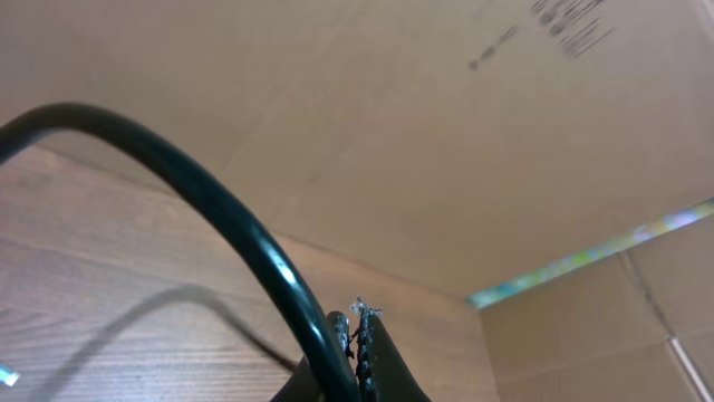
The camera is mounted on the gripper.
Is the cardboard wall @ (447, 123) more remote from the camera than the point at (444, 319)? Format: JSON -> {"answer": false}
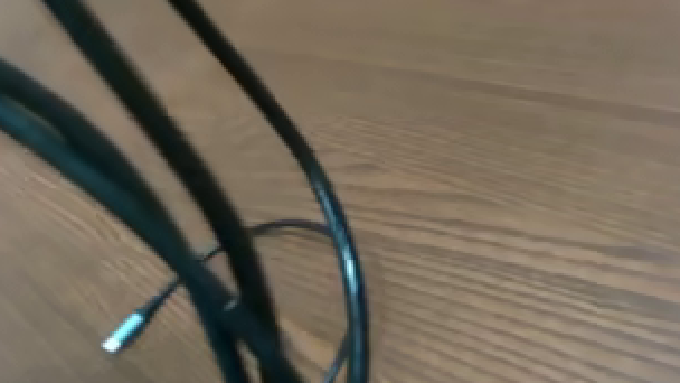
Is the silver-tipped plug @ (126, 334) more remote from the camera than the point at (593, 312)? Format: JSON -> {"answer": true}
